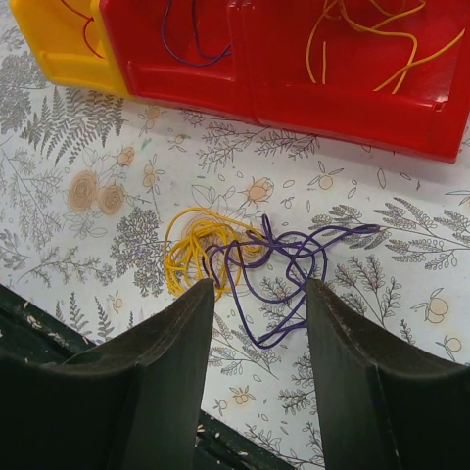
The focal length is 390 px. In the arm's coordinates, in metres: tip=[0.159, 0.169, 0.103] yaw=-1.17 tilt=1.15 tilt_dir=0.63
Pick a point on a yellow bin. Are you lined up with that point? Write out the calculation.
Yellow bin: at (52, 28)
Where the gripper would land if lowered straight down: (331, 302)
Gap right in the picture ≈ -0.230 m
Gap up in the picture ≈ 0.244 m
Picture right, in the arm's axes = (cos(yaw), sin(yaw)) = (cos(-1.17), sin(-1.17)) = (0.390, -0.921)
Picture up, in the arm's axes = (-sin(yaw), cos(yaw)) = (0.921, 0.390)
Move = gap right × picture right + gap up × picture up = -0.230 × (0.390, -0.921) + 0.244 × (0.921, 0.390) = (0.135, 0.307) m
Goal = tip + move = (0.159, 0.169) + (0.135, 0.307) = (0.294, 0.476) m
Length of the move = √(0.135² + 0.307²) = 0.335 m
Lined up (within 0.02 m)? 0.335 ≥ 0.02, so no
